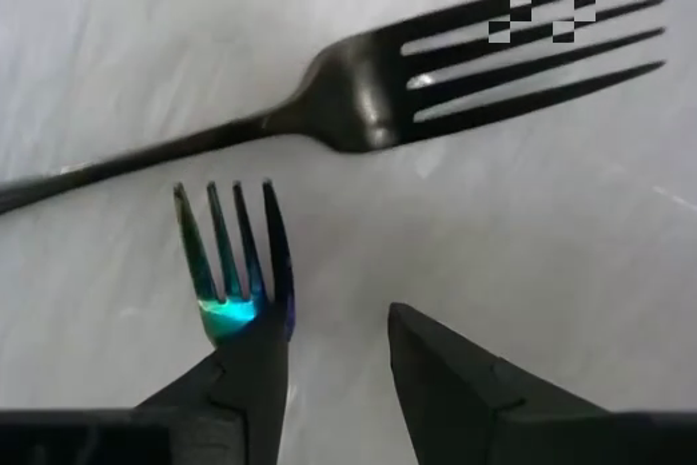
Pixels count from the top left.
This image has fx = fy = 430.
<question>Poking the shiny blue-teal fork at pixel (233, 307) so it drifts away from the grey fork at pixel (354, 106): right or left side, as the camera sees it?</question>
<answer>right</answer>
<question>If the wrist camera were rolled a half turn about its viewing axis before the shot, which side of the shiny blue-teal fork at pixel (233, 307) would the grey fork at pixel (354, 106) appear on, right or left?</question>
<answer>left</answer>
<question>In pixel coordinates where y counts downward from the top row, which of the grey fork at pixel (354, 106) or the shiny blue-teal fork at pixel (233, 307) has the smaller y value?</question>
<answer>the grey fork</answer>
